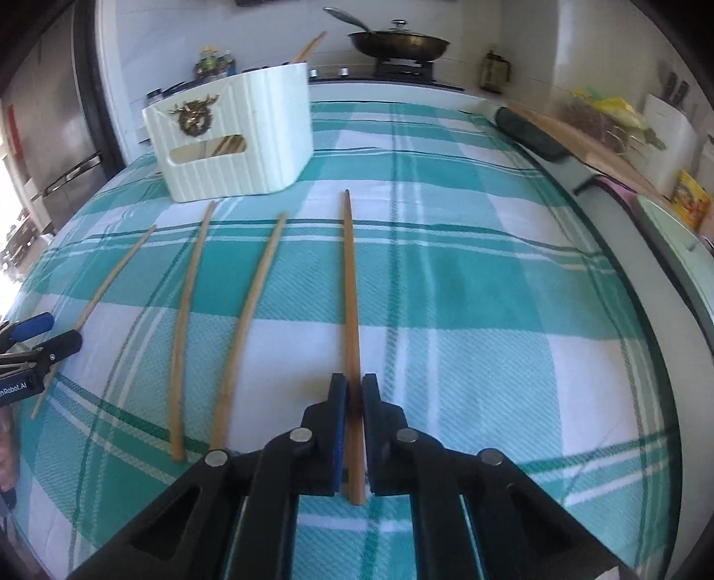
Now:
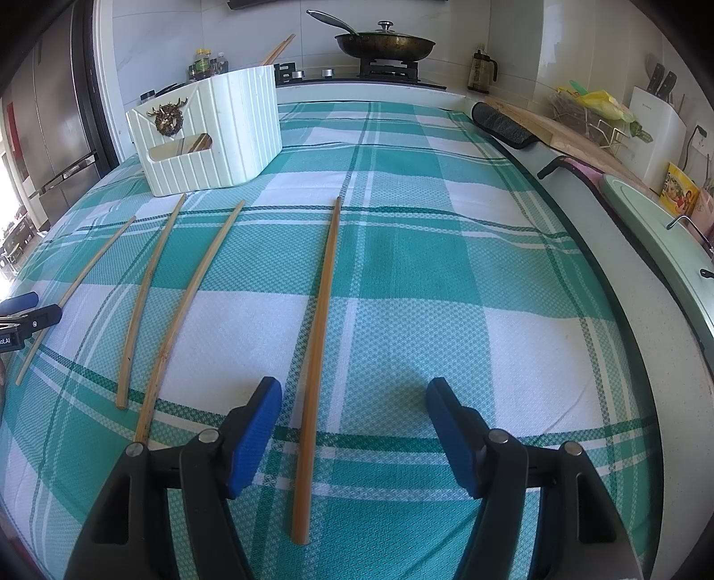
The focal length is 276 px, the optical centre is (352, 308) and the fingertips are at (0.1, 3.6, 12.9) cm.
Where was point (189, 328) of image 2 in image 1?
[252, 366]
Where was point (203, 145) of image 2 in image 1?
[230, 147]
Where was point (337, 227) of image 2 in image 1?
[399, 246]
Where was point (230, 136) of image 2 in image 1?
[266, 138]
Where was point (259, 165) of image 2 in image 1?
[296, 170]
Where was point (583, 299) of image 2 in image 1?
[620, 319]
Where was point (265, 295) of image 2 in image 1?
[338, 326]
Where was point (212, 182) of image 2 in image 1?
[244, 188]
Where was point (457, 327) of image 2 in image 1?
[529, 356]
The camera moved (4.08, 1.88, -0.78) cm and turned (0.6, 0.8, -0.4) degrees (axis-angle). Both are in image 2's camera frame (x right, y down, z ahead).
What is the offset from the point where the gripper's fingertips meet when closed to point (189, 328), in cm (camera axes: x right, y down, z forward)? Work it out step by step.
Match in image 1: (252, 366)
Lens distortion: too large to triangulate
Depth ~ 14.0 cm
Right of the camera ~ -9.5 cm
Down from the camera ~ 1.1 cm
Offset = (right, down, depth) - fingertips = (-9.5, 1.1, 14.0) - (0.1, 3.6, 12.9) = (-9.6, -2.5, 1.1) cm
Between the fingers? no
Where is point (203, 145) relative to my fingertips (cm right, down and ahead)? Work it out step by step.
Match in image 1: (230, 147)
Lens distortion: too large to triangulate
Depth ~ 20.8 cm
Right of the camera ~ -14.8 cm
Down from the camera ~ -16.2 cm
Offset = (right, down, depth) - fingertips = (-14.8, -16.2, 20.8) - (0.1, 3.6, 12.9) = (-14.9, -19.8, 7.9) cm
Between the fingers? no
